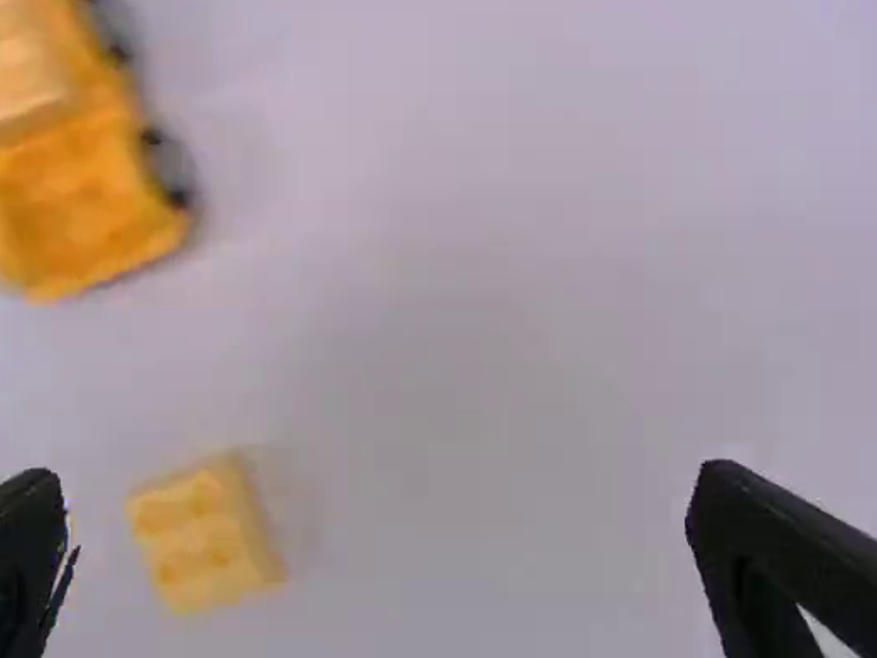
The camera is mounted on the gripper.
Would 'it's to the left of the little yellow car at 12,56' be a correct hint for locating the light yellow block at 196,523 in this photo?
No.

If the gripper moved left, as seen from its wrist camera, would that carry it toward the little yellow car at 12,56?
Yes.

